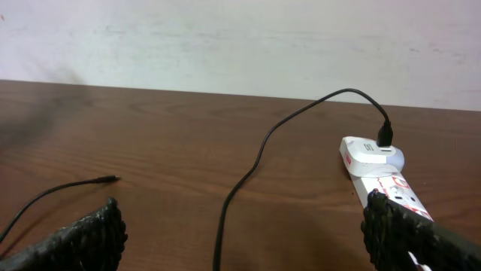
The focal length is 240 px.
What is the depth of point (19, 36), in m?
0.624
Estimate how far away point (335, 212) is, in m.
0.303
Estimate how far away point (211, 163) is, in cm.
38.5
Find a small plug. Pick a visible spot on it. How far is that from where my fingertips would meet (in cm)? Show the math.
Where the fingertips would meet: pixel (237, 223), depth ≈ 9.5 cm
Small plug: pixel (385, 135), depth ≈ 32.8 cm
Ahead = object depth − fingertip depth = 32.8 − 9.5 = 23.3 cm
Right of the fingertips ≈ 20.0 cm
Down from the fingertips ≈ -3.4 cm
Straight-line distance = √(ahead² + right² + down²) = √(23.3² + 20.0² + (-3.4)²) = 30.9 cm
